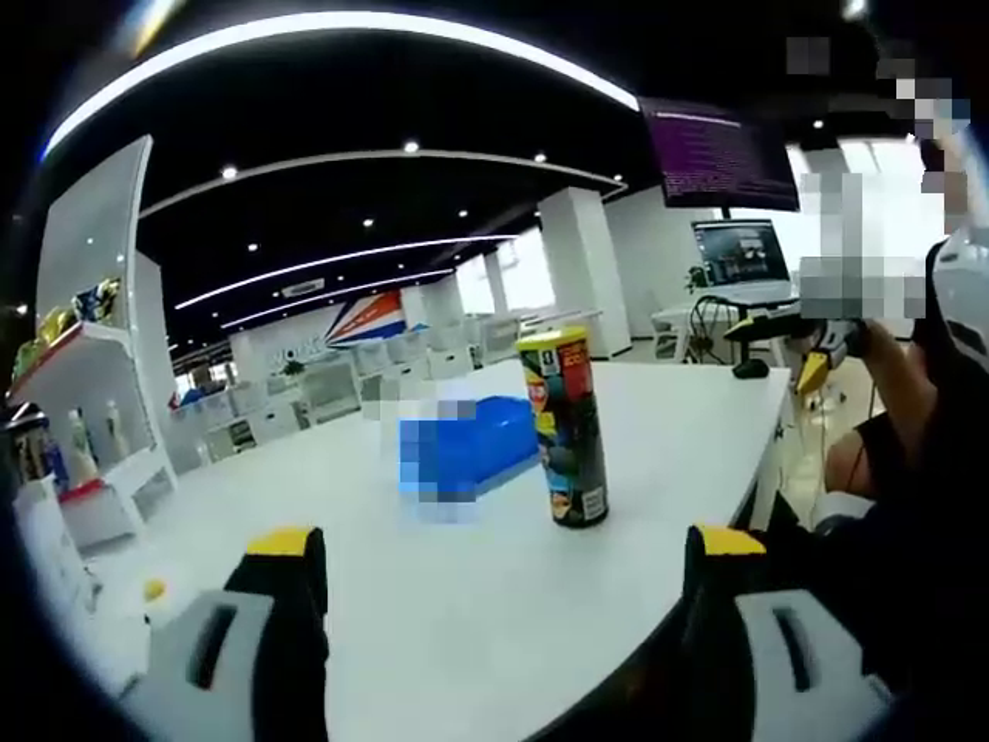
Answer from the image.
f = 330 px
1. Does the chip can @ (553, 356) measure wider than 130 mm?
no
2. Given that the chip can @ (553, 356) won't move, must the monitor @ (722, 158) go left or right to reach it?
left
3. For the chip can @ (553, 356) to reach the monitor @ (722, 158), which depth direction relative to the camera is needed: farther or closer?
farther
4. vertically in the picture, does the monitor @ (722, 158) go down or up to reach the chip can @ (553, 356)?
down
